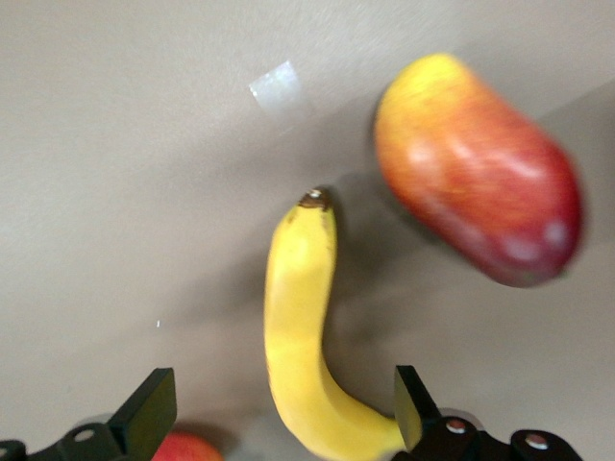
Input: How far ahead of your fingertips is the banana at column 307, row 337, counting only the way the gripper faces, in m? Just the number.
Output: 0.04
